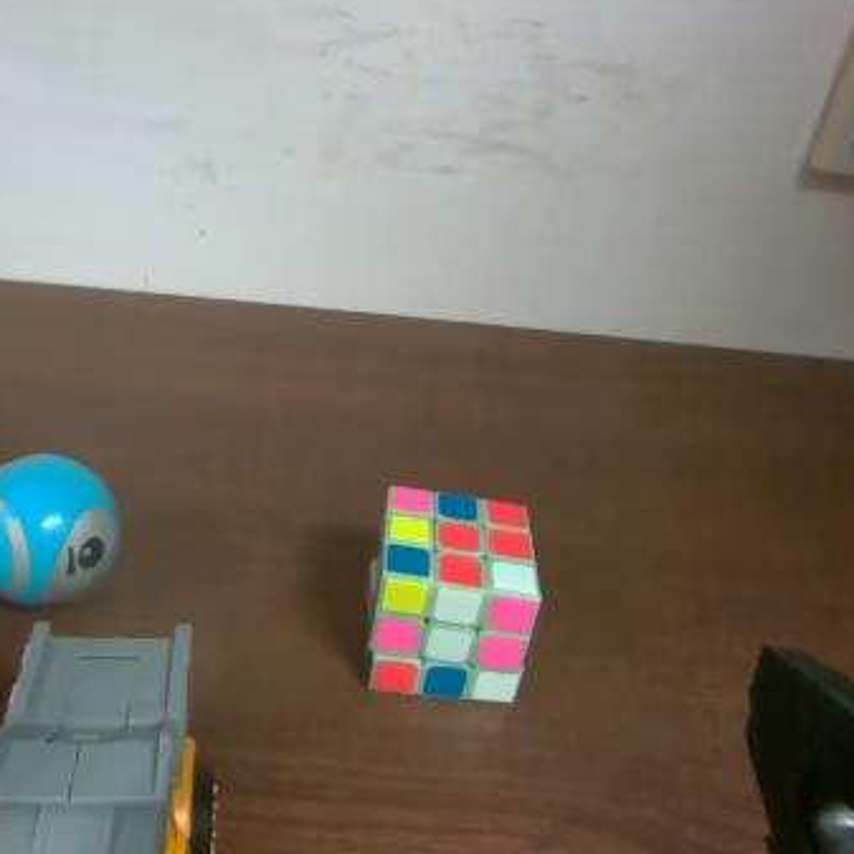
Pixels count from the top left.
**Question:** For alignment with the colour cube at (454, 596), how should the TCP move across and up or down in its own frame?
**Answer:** Move the gripper 5.0 cm to the right and 11.2 cm down.

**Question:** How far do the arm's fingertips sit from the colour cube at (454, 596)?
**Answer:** I estimate 20.2 cm.

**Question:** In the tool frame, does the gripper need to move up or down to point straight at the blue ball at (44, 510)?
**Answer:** To aim directly at the blue ball at (44, 510), the end effector must shift, in its own frame, down.

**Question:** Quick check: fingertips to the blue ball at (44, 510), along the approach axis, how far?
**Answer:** Close to 18.9 cm.

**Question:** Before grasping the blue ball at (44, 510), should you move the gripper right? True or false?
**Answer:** false

